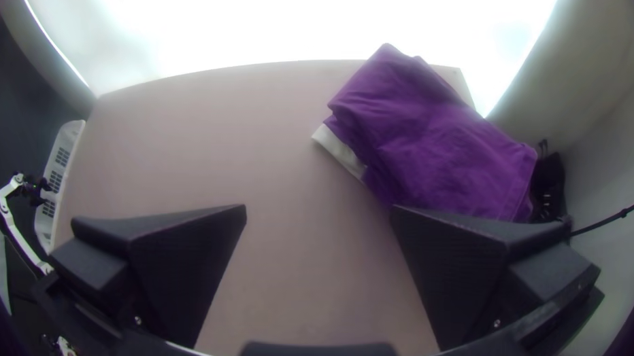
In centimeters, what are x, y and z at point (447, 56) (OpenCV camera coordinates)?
(38.1, -34.0, 53.0)

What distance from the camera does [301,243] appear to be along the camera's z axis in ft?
1.114

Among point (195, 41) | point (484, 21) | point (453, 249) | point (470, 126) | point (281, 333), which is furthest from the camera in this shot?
point (195, 41)

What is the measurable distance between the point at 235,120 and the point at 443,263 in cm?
44.2

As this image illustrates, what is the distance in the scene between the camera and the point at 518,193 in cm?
18.9

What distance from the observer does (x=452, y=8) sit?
1.272ft

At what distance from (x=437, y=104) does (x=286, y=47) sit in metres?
0.468

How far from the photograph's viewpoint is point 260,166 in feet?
1.285

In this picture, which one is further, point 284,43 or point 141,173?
point 284,43

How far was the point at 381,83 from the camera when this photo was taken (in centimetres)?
27.8

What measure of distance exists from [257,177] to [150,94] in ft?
1.497

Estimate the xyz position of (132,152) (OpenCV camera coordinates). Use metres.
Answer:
(-0.455, -0.047, 0.441)

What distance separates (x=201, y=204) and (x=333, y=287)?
0.259 metres

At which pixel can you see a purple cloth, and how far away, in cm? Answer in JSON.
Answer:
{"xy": [428, 132], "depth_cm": 26.4}

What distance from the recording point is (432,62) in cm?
55.7

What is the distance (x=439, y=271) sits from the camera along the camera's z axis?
6.7 cm

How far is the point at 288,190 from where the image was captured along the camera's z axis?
1.217 feet

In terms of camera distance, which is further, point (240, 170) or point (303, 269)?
point (240, 170)
